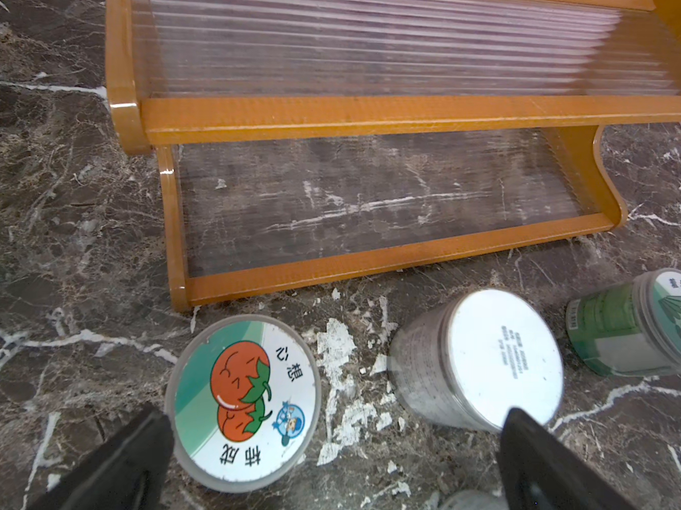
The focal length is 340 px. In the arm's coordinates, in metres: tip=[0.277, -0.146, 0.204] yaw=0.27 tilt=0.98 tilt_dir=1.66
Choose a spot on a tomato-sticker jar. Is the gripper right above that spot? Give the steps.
Tomato-sticker jar: at (243, 390)
Spot straight below the gripper: (283, 424)
Gap right in the picture ≈ -0.024 m
Gap up in the picture ≈ 0.016 m
Picture right, in the arm's axes = (cos(yaw), sin(yaw)) = (cos(0.27), sin(0.27)) = (0.964, 0.267)
Picture up, in the arm's axes = (-sin(yaw), cos(yaw)) = (-0.267, 0.964)
Move = gap right * picture right + gap up * picture up = -0.024 * (0.964, 0.267) + 0.016 * (-0.267, 0.964) = (-0.027, 0.009) m
Goal = tip + move = (0.277, -0.146) + (-0.027, 0.009) = (0.250, -0.137) m
Length of the move = sqrt((-0.027)^2 + 0.009^2) = 0.028 m
Lined up (within 0.02 m)? 0.028 >= 0.02, so no
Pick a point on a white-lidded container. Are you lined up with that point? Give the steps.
White-lidded container: at (474, 362)
Spot straight below the gripper: (283, 424)
Gap right in the picture ≈ 0.114 m
Gap up in the picture ≈ 0.031 m
Picture right, in the arm's axes = (cos(yaw), sin(yaw)) = (cos(0.27), sin(0.27)) = (0.964, 0.267)
Picture up, in the arm's axes = (-sin(yaw), cos(yaw)) = (-0.267, 0.964)
Move = gap right * picture right + gap up * picture up = 0.114 * (0.964, 0.267) + 0.031 * (-0.267, 0.964) = (0.102, 0.060) m
Goal = tip + move = (0.277, -0.146) + (0.102, 0.060) = (0.379, -0.086) m
Length of the move = sqrt(0.102^2 + 0.060^2) = 0.118 m
Lined up (within 0.02 m)? 0.118 >= 0.02, so no
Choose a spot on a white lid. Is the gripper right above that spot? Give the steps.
White lid: at (504, 358)
Spot straight below the gripper: (283, 424)
Gap right in the picture ≈ 0.137 m
Gap up in the picture ≈ 0.035 m
Picture right, in the arm's axes = (cos(yaw), sin(yaw)) = (cos(0.27), sin(0.27)) = (0.964, 0.267)
Picture up, in the arm's axes = (-sin(yaw), cos(yaw)) = (-0.267, 0.964)
Move = gap right * picture right + gap up * picture up = 0.137 * (0.964, 0.267) + 0.035 * (-0.267, 0.964) = (0.123, 0.070) m
Goal = tip + move = (0.277, -0.146) + (0.123, 0.070) = (0.400, -0.076) m
Length of the move = sqrt(0.123^2 + 0.070^2) = 0.142 m
Lined up (within 0.02 m)? 0.142 >= 0.02, so no
